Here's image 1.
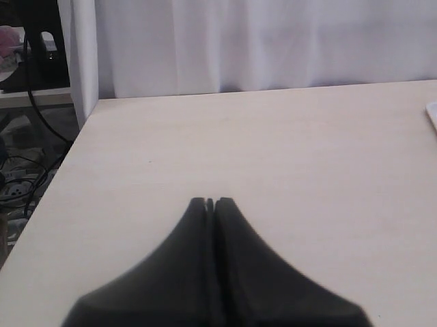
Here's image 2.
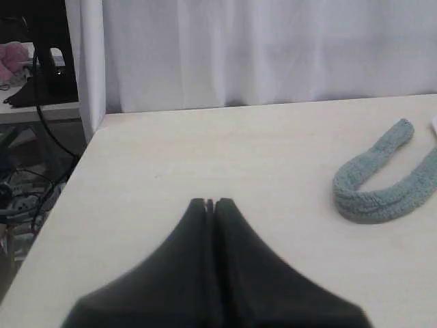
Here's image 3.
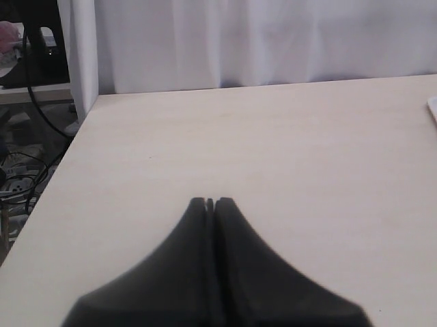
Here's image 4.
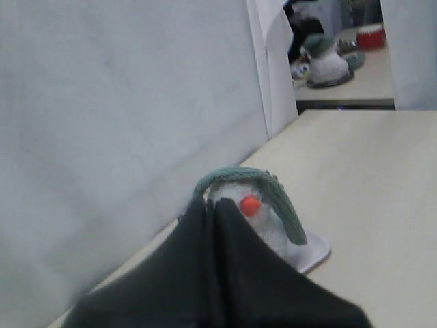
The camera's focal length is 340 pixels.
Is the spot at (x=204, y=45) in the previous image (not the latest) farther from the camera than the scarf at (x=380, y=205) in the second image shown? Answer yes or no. Yes.
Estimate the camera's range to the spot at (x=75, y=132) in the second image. About 0.793 meters.
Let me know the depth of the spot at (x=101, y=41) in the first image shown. About 0.624 meters.
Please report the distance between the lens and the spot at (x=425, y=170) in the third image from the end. About 0.460 meters.
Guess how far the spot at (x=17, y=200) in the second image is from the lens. About 1.568 meters.
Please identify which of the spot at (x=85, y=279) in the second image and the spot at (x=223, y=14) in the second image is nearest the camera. The spot at (x=85, y=279) in the second image.
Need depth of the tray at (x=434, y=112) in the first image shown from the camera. About 0.565 meters.
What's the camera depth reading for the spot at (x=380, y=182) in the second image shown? About 0.448 meters.
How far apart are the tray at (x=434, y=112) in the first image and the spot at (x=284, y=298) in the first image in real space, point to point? About 0.620 meters.
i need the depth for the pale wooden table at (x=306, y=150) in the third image About 0.482 meters.
